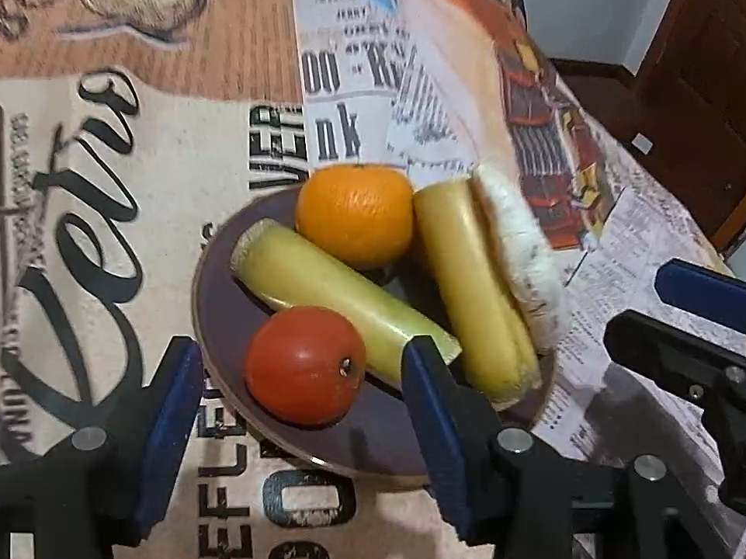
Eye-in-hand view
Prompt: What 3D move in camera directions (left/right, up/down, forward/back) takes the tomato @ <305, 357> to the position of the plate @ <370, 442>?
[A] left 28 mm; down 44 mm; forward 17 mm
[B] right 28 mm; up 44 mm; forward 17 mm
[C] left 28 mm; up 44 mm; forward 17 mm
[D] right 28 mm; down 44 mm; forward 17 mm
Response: [D] right 28 mm; down 44 mm; forward 17 mm

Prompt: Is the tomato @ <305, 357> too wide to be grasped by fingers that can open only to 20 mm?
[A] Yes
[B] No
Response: [A] Yes

